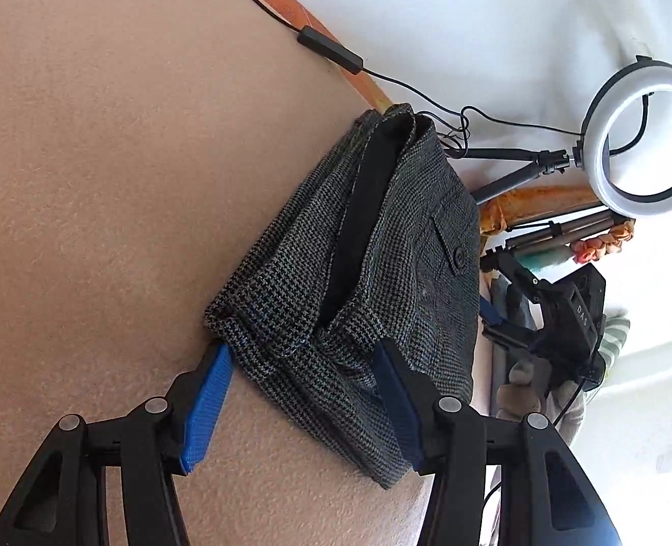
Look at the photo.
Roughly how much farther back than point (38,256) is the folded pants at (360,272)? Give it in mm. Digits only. 71
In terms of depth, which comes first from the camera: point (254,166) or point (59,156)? point (59,156)
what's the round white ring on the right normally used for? lighting up photos or videos
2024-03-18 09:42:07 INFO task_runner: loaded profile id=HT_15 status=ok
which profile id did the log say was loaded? the log says profile id HT_15 was loaded.
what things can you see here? there's a folded dark checked garment, a white ring light, black cables with a small inline box, some black stands or tripods and a gripper with blue pads.
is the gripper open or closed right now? the gripper is open, with a gap between its jaws.
